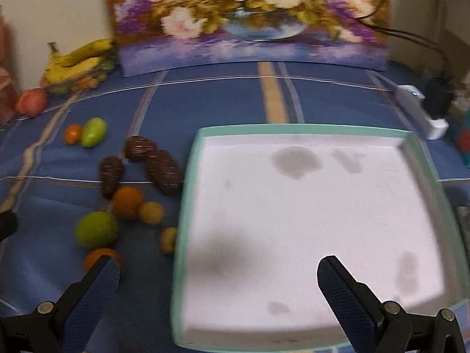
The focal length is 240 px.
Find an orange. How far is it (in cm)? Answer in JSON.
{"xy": [126, 198], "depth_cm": 23.5}
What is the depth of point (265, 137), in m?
0.276
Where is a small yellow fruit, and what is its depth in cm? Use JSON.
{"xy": [150, 212], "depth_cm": 22.9}
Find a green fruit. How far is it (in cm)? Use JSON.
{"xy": [97, 228], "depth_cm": 21.4}
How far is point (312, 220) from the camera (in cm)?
22.1
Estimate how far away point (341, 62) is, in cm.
38.7
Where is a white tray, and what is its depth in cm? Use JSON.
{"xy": [276, 198], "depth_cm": 24.1}
